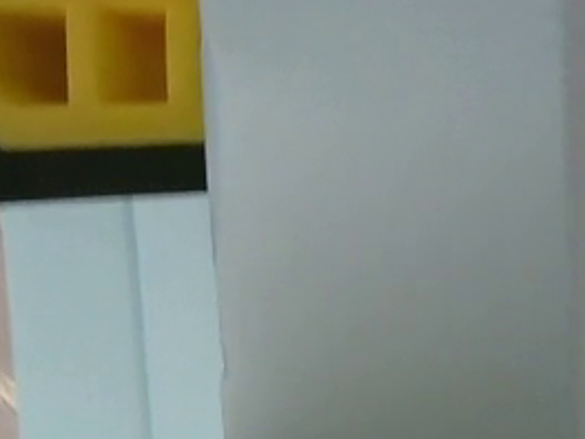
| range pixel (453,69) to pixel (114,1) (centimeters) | 4.2 |
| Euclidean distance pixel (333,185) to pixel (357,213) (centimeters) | 0.4 |
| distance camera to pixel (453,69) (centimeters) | 7.9 |
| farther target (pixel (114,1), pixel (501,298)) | pixel (114,1) |
